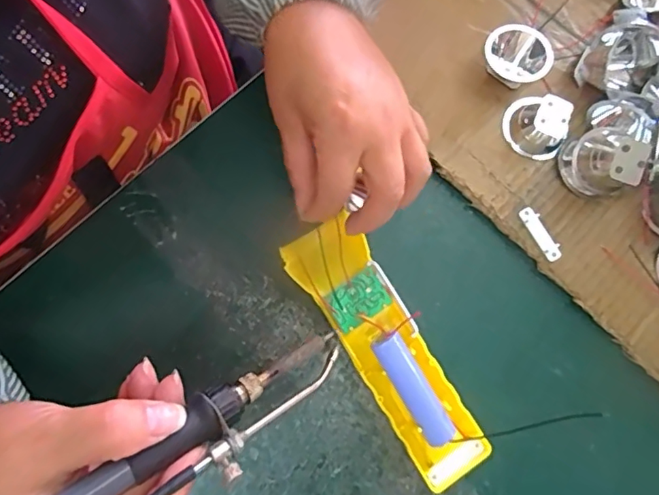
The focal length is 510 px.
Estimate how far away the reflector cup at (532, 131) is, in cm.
34.7
